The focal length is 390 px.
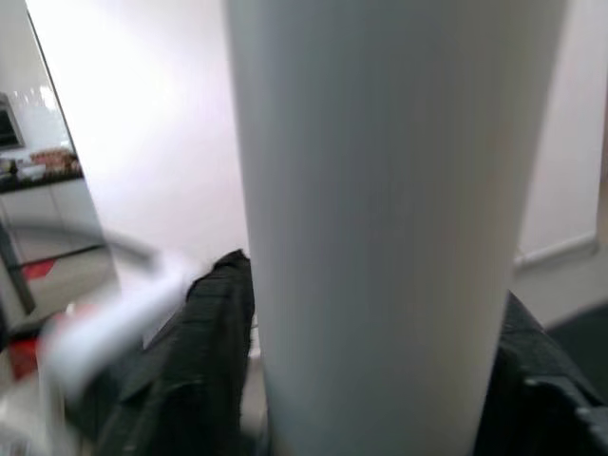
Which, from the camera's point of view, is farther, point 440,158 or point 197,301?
point 197,301

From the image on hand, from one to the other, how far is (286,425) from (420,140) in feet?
0.160

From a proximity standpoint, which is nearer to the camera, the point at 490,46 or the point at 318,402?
the point at 490,46

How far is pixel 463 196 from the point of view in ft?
0.135

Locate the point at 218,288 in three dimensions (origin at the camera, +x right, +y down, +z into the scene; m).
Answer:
(-0.017, 0.013, 0.077)

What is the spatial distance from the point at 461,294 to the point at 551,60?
0.098 feet

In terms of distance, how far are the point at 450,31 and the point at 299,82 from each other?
0.051ft

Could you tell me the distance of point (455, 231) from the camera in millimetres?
44

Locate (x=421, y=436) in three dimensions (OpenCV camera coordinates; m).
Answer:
(0.018, 0.032, 0.059)

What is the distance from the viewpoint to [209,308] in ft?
0.230

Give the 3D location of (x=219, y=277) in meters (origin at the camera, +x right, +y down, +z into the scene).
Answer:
(-0.018, 0.011, 0.081)

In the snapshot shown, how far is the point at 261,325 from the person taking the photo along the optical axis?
6.3 cm

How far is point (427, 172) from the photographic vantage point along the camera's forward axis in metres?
0.040

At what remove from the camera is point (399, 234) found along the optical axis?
44 mm

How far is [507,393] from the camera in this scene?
0.204 ft

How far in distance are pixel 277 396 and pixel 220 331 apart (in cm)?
1.5

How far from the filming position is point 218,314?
0.226ft

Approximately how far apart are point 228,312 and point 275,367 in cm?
1.5

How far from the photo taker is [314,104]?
0.134 ft

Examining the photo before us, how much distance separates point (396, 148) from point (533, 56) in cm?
1.6

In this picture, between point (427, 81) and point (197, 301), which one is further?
point (197, 301)
